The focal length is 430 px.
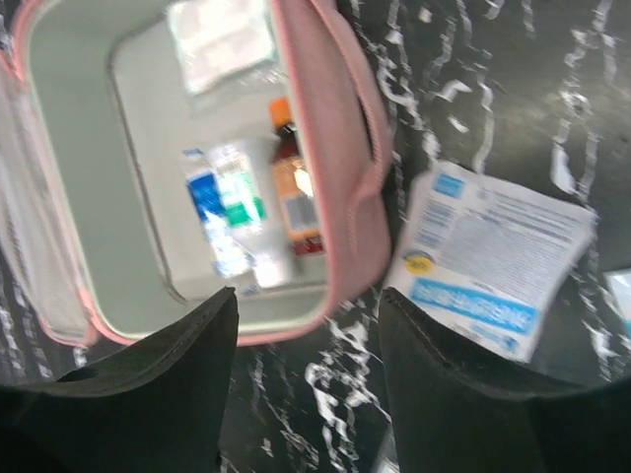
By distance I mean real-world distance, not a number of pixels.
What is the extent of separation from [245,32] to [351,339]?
0.236 m

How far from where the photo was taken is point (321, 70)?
0.229 m

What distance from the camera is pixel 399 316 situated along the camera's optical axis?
4.49 inches

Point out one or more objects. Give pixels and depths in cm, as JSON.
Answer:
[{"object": "white-and-blue packet", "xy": [485, 256], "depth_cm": 25.0}, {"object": "medicine kit", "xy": [342, 148], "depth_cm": 23.6}]

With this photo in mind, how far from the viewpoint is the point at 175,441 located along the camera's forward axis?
0.270 ft

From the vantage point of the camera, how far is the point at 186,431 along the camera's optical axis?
90mm

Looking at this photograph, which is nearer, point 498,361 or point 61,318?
point 498,361

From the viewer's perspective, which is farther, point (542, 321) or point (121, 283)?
point (121, 283)

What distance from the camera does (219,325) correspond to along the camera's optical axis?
0.119 m

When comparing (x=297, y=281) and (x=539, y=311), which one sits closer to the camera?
(x=539, y=311)

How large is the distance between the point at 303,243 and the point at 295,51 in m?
0.112

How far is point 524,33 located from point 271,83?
0.531 ft

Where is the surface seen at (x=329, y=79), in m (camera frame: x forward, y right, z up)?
(0.234, 0.008, 0.086)

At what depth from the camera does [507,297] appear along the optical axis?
0.807ft

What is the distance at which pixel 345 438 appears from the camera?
340mm

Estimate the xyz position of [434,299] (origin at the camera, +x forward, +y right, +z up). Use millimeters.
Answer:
(268, 74, -39)

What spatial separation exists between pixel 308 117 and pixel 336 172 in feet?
0.107

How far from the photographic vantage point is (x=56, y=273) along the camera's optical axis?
376 millimetres
